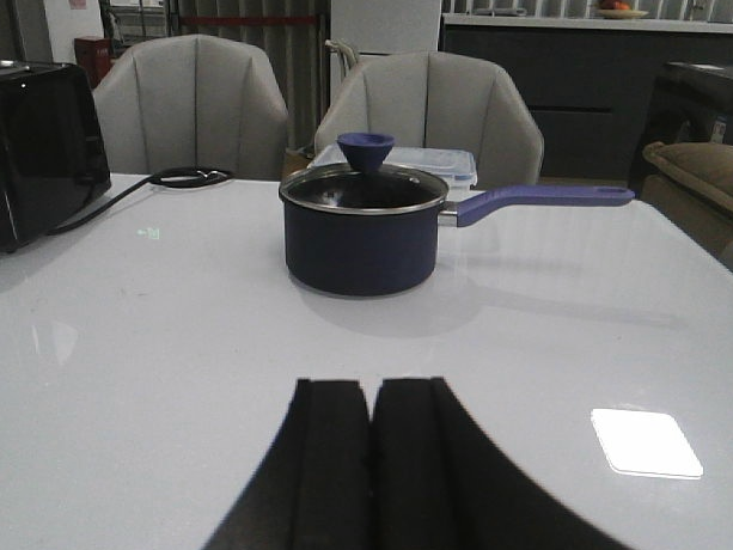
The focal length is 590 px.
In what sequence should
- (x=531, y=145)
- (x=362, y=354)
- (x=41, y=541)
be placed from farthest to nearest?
(x=531, y=145), (x=362, y=354), (x=41, y=541)

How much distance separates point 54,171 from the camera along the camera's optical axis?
0.68 m

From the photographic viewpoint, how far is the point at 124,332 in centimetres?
50.5

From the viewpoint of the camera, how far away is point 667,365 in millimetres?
487

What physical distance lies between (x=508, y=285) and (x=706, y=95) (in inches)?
61.96

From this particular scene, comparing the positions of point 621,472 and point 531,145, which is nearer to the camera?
point 621,472

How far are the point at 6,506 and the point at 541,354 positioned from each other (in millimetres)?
388

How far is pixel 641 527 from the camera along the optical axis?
1.100 feet

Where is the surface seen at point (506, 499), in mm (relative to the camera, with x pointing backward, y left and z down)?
(-79, -18, 29)

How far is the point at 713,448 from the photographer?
1.299ft

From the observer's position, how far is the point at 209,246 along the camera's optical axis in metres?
0.68

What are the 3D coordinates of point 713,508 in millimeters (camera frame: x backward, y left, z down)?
(-349, -201, 135)

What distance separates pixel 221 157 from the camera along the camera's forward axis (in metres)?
1.57

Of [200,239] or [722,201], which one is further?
[722,201]

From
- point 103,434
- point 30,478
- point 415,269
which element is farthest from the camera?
point 415,269

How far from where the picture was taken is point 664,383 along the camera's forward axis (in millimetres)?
463

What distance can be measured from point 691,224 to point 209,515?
4.616 ft

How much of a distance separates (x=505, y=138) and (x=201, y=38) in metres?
0.85

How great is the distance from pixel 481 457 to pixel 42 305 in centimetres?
55.3

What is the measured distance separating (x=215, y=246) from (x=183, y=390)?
278mm

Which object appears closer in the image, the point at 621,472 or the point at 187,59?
the point at 621,472

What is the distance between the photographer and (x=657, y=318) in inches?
21.91

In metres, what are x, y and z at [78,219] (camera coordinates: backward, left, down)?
(-0.740, 0.362, -0.070)
